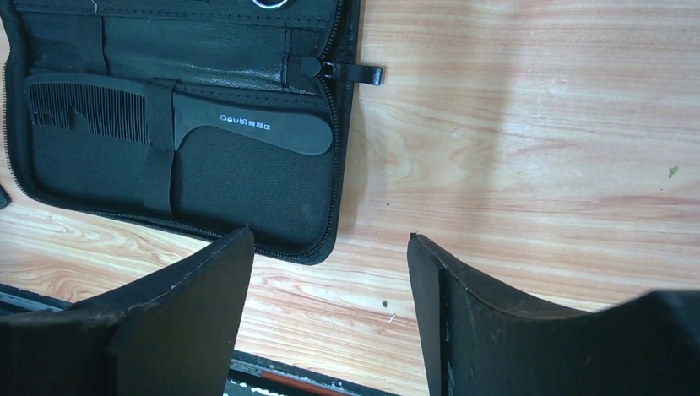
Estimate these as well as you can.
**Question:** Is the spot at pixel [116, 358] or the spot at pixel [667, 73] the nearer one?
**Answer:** spot at pixel [116, 358]

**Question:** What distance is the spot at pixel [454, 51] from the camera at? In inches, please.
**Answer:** 6

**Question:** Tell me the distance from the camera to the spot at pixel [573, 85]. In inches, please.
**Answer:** 6

